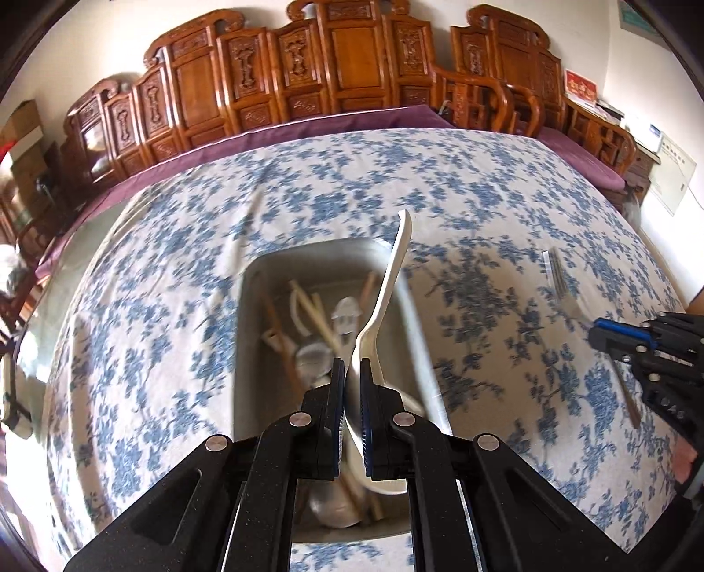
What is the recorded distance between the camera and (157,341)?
23.5 centimetres

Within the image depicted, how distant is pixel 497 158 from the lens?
416 millimetres

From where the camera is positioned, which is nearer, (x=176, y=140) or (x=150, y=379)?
(x=150, y=379)

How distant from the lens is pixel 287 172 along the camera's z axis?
1.343ft

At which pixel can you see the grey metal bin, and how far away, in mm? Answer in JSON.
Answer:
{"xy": [250, 335], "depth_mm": 194}

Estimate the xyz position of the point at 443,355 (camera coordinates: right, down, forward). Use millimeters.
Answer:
(75, 46, 209)

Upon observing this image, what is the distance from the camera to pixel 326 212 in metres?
0.329

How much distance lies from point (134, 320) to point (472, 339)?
37.2 cm

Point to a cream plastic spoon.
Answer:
(387, 286)

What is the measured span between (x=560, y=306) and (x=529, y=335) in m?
0.062

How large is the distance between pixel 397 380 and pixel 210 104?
1.294 m

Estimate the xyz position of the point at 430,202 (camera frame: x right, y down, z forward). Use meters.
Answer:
(0.104, -0.128, 0.330)

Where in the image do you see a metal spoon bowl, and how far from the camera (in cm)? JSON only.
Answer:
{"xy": [311, 357], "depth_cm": 19.1}

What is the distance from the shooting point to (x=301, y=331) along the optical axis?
0.690ft

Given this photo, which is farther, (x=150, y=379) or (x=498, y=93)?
(x=498, y=93)

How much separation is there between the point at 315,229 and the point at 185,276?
0.562ft

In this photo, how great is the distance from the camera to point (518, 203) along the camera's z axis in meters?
0.328

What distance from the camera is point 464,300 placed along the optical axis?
23.8cm

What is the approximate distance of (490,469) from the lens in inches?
2.14

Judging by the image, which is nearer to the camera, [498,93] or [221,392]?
[221,392]
